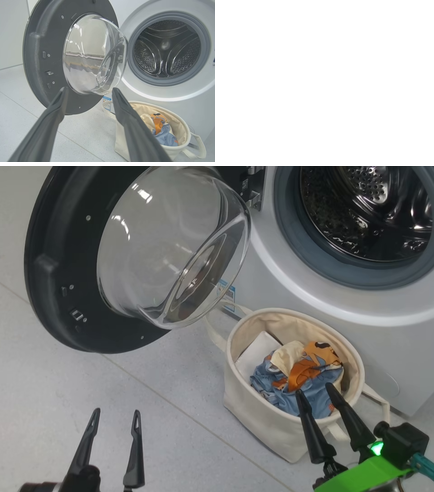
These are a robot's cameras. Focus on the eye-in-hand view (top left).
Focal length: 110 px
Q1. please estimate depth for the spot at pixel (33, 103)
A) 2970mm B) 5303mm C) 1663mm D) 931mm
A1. D

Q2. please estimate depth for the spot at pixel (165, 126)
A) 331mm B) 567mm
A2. B

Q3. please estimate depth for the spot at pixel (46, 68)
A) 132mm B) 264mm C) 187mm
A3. B

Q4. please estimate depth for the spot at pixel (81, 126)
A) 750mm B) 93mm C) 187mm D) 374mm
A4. A

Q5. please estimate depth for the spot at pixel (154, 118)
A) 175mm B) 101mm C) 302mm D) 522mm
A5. D

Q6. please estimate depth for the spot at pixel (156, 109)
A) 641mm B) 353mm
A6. A

